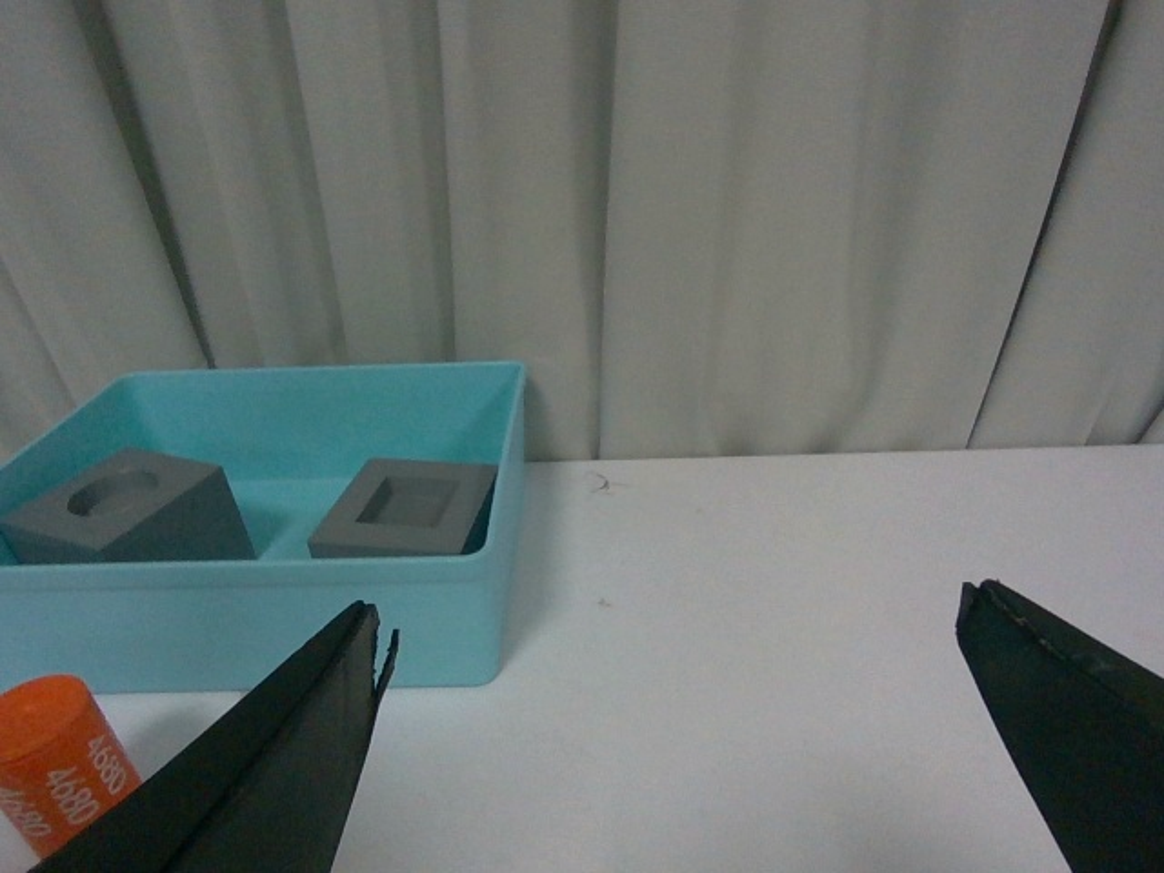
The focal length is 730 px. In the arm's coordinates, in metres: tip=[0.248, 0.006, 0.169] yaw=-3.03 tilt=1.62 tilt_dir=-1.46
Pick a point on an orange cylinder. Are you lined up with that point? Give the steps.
Orange cylinder: pixel (66, 772)
Where the gripper would land if lowered vertically: below the picture
Offset right in the picture: about -0.235 m
Offset up in the picture: about 0.127 m
Picture right, in the arm's axes = (cos(yaw), sin(yaw)) = (cos(-3.03), sin(-3.03)) = (-0.994, -0.111)
Picture up, in the arm's axes = (-sin(yaw), cos(yaw)) = (0.111, -0.994)
Move = offset right * picture right + offset up * picture up = -0.235 * (-0.994, -0.111) + 0.127 * (0.111, -0.994) = (0.248, -0.100) m
New position = tip + move = (0.248, 0.006) + (0.248, -0.100) = (0.496, -0.094) m
Length of the move = sqrt(0.248^2 + (-0.100)^2) = 0.267 m
Lined up (within 0.02 m)? 0.267 >= 0.02, so no
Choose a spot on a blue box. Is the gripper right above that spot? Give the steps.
Blue box: pixel (159, 626)
Where the gripper would land if lowered vertically: below the picture
Offset right in the picture: about -0.242 m
Offset up in the picture: about 0.216 m
Picture right, in the arm's axes = (cos(yaw), sin(yaw)) = (cos(-3.03), sin(-3.03)) = (-0.994, -0.111)
Picture up, in the arm's axes = (-sin(yaw), cos(yaw)) = (0.111, -0.994)
Move = offset right * picture right + offset up * picture up = -0.242 * (-0.994, -0.111) + 0.216 * (0.111, -0.994) = (0.265, -0.188) m
New position = tip + move = (0.248, 0.006) + (0.265, -0.188) = (0.513, -0.182) m
Length of the move = sqrt(0.265^2 + (-0.188)^2) = 0.325 m
Lined up (within 0.02 m)? 0.325 >= 0.02, so no
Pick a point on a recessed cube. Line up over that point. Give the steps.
Recessed cube: pixel (139, 504)
Where the gripper would land if lowered vertically: below the picture
Offset right in the picture: about -0.286 m
Offset up in the picture: about 0.292 m
Picture right, in the arm's axes = (cos(yaw), sin(yaw)) = (cos(-3.03), sin(-3.03)) = (-0.994, -0.111)
Picture up, in the arm's axes = (-sin(yaw), cos(yaw)) = (0.111, -0.994)
Move = offset right * picture right + offset up * picture up = -0.286 * (-0.994, -0.111) + 0.292 * (0.111, -0.994) = (0.317, -0.259) m
New position = tip + move = (0.248, 0.006) + (0.317, -0.259) = (0.565, -0.253) m
Length of the move = sqrt(0.317^2 + (-0.259)^2) = 0.409 m
Already lined up (within 0.02 m)? 0.409 >= 0.02, so no
